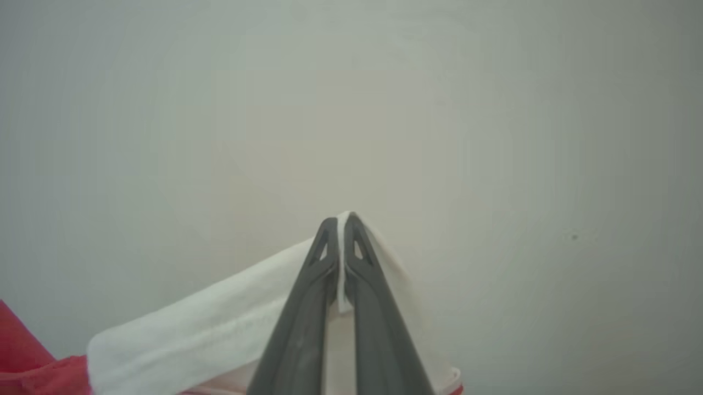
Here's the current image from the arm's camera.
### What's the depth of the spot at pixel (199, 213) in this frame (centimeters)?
roughly 46.2 cm

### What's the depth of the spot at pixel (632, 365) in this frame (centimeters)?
roughly 36.7 cm

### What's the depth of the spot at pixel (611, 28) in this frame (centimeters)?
roughly 28.5 cm

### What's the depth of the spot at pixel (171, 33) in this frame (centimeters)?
roughly 39.7 cm

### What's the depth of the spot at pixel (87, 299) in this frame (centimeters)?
roughly 57.0 cm

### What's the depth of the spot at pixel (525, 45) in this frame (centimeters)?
roughly 30.9 cm

